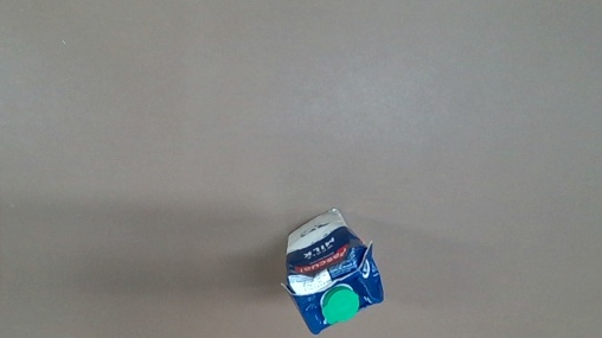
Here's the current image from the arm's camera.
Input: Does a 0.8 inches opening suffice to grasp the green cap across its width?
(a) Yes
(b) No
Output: (b) No
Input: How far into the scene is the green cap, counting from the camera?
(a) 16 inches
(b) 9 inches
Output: (a) 16 inches
